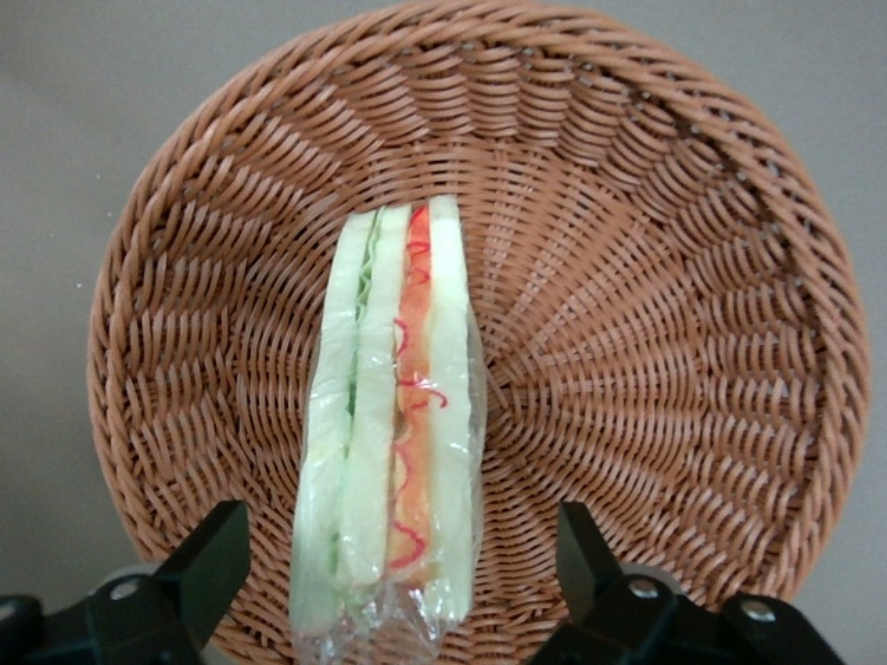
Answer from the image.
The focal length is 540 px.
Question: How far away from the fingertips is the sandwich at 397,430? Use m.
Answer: Roughly 0.027 m.

